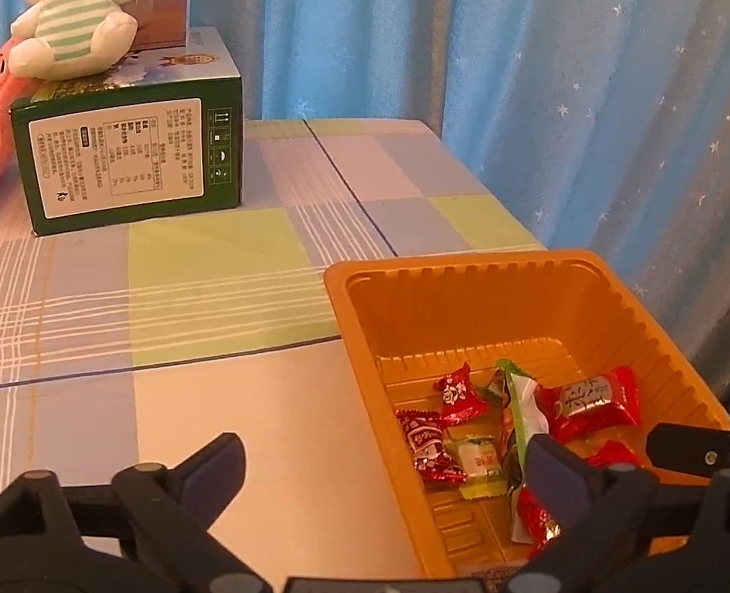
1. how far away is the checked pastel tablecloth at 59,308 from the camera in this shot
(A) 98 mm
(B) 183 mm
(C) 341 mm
(C) 341 mm
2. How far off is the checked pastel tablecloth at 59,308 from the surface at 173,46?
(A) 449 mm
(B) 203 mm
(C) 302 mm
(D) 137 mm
(C) 302 mm
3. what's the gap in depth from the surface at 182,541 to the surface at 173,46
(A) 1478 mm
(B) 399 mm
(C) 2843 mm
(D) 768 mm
(B) 399 mm
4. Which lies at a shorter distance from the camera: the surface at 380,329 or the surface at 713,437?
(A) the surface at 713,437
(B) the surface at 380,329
(A) the surface at 713,437
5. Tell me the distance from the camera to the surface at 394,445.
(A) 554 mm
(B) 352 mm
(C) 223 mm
(C) 223 mm
